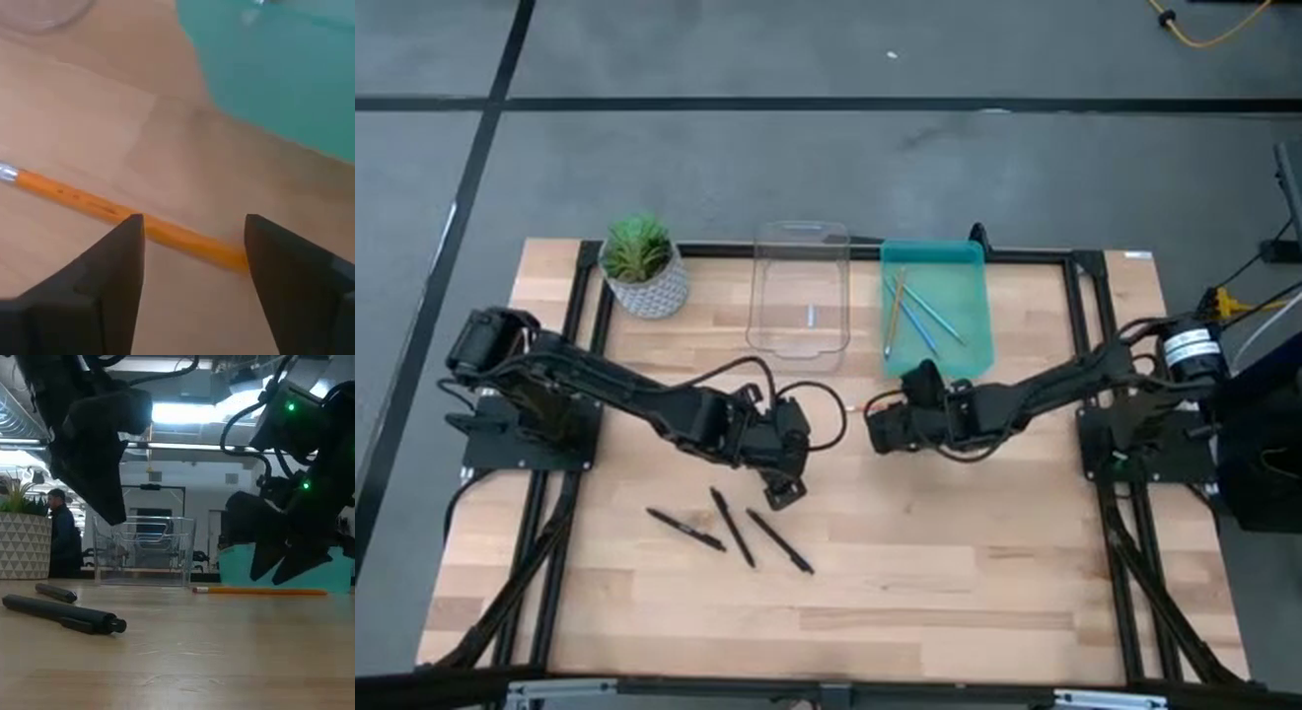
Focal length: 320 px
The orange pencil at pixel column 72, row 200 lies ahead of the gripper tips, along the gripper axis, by 28 millimeters.
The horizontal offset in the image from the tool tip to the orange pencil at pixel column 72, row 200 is 53 millimeters left.
